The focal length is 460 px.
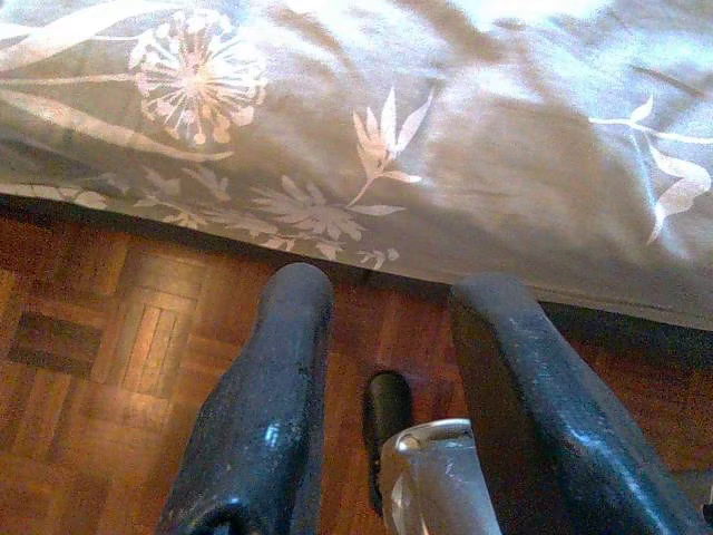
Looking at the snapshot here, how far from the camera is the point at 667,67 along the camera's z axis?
0.27 metres

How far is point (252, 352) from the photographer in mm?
70

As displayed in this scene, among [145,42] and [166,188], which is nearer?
[145,42]

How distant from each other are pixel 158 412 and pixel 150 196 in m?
0.46

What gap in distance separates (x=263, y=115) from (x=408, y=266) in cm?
19.4

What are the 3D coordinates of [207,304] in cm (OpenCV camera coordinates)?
(-23.9, 5.9, 72.1)

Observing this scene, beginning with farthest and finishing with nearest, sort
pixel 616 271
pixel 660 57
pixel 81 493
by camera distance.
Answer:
pixel 81 493, pixel 616 271, pixel 660 57

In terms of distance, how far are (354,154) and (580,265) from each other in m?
0.17

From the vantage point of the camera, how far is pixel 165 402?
69.9cm

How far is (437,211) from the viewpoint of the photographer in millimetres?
292

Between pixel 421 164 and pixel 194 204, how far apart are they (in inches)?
7.70

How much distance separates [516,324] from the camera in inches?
3.01

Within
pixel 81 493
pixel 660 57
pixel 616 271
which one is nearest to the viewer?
pixel 660 57

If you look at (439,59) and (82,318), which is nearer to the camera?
(439,59)

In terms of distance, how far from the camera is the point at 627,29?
0.883 feet

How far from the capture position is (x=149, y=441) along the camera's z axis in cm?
69.1

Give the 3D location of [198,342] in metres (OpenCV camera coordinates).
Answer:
(-0.251, 0.118, 0.713)

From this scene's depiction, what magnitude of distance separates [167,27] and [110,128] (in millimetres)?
74

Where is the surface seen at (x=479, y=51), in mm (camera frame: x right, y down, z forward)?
(73, -129, 268)

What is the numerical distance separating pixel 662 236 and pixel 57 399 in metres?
0.81

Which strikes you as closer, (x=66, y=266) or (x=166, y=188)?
(x=166, y=188)

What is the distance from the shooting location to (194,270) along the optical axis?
72.8cm

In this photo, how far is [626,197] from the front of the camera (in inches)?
10.82
